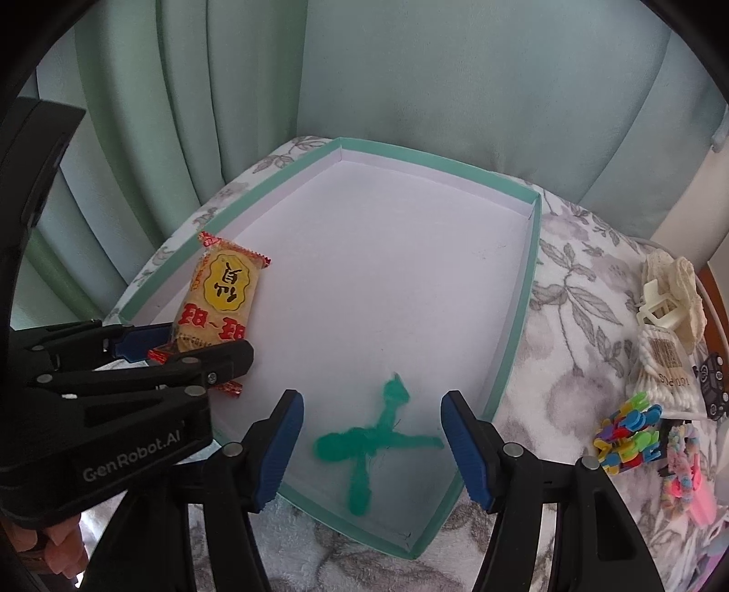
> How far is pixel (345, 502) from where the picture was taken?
Approx. 0.112 m
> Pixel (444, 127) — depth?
Approx. 0.260 m
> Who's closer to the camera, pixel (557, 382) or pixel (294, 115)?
Pixel (557, 382)
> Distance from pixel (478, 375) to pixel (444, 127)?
Approx. 0.280 m
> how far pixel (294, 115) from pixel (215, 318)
Approx. 0.342 m
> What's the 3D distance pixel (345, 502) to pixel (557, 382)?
Approx. 0.142 m
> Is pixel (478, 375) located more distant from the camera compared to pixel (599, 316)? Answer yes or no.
No
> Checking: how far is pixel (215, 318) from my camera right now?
Approx. 0.137 m
